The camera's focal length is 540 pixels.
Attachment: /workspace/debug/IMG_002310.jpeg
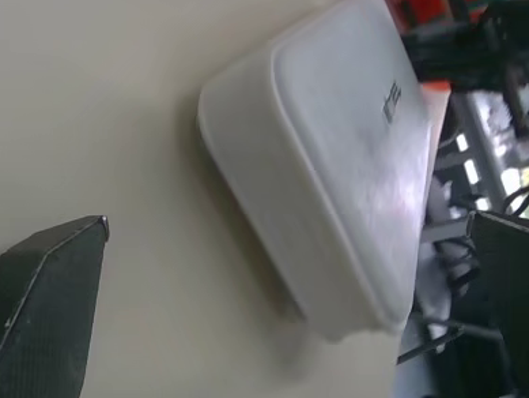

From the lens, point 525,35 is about 28.2 cm away.
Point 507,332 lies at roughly 8.8 cm from the camera.
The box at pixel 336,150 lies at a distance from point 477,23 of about 20.9 cm.
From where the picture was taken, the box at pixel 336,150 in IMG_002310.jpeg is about 13.7 cm away.
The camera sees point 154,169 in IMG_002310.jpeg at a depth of 12.8 cm.
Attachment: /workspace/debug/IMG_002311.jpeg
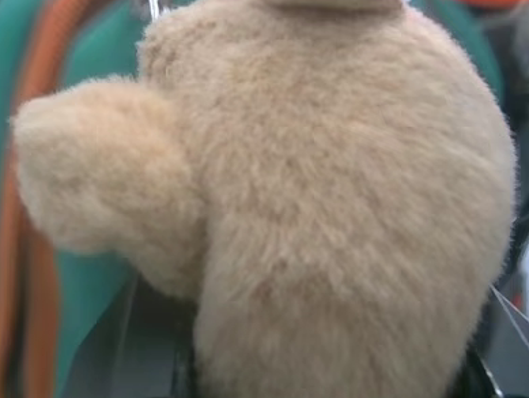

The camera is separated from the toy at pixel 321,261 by 5.9 cm.
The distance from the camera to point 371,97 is 6.6 cm.
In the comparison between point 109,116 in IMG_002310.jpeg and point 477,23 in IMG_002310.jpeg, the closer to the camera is point 109,116 in IMG_002310.jpeg.
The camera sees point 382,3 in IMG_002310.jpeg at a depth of 25.6 cm.
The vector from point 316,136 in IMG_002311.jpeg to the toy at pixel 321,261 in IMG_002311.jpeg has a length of 1.5 cm.
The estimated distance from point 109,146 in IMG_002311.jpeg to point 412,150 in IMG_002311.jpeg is 3.6 cm.
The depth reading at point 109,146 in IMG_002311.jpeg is 6.4 cm.
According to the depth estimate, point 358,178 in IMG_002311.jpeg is 6.2 cm from the camera.
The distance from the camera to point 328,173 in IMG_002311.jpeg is 6.2 cm.
